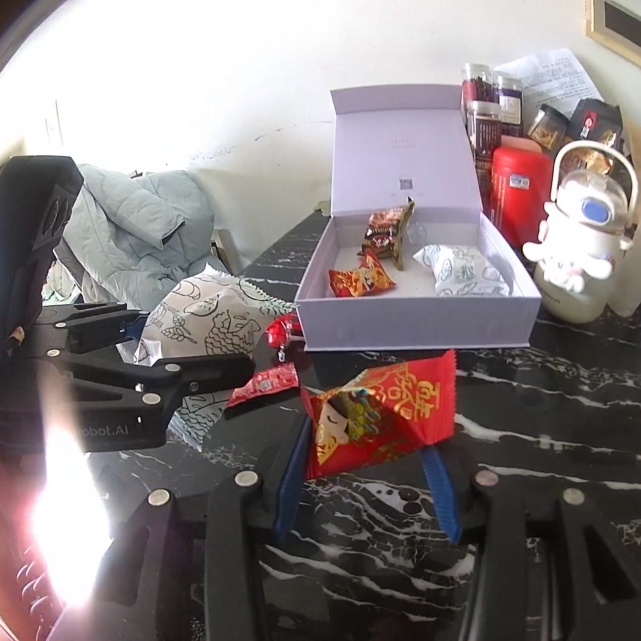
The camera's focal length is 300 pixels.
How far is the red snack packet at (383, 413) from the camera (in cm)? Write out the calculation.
Real size ≈ 5.4 cm
Endpoints: (315, 430), (454, 396)
Apparent size = √((454 - 315)² + (430 - 396)²) = 143 px
Depth = focal length · real size / apparent size = 300 · 5.4 / 143 = 11.3 cm
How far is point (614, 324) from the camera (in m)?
0.28
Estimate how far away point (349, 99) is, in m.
0.40
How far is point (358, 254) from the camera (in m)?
0.41
